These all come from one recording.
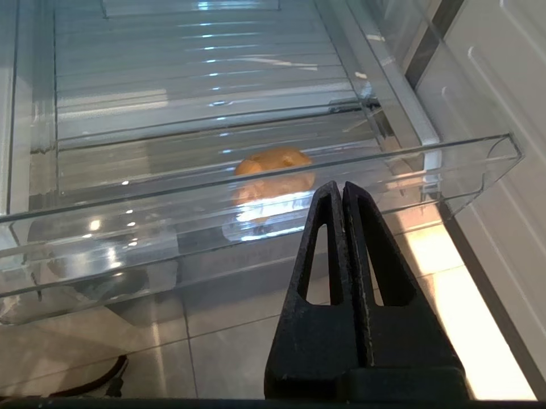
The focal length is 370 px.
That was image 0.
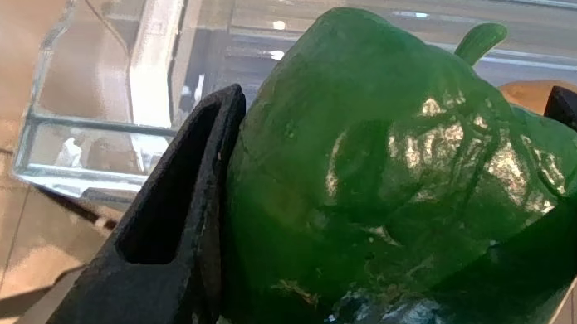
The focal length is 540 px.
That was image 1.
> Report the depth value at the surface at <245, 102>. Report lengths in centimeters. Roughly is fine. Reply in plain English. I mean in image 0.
Seen from the camera, the surface at <245, 102> lies at a depth of 51 centimeters.
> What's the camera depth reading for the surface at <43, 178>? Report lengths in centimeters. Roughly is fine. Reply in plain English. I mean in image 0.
The depth of the surface at <43, 178> is 41 centimeters.
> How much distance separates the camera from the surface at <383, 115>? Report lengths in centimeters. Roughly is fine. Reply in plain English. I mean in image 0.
The range from the camera to the surface at <383, 115> is 48 centimeters.
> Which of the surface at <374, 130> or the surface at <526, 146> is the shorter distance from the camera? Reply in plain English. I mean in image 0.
Between the surface at <374, 130> and the surface at <526, 146>, the one closer to the camera is the surface at <526, 146>.
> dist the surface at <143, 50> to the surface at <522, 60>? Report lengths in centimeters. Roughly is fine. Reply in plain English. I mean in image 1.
A string stretched from the surface at <143, 50> to the surface at <522, 60> would measure 28 centimeters.
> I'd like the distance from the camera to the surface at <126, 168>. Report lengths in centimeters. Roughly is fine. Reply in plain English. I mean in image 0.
The image puts the surface at <126, 168> at a depth of 46 centimeters.
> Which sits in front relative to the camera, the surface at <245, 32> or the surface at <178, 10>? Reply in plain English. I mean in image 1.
Of the surface at <245, 32> and the surface at <178, 10>, the one in front from the camera's view is the surface at <178, 10>.
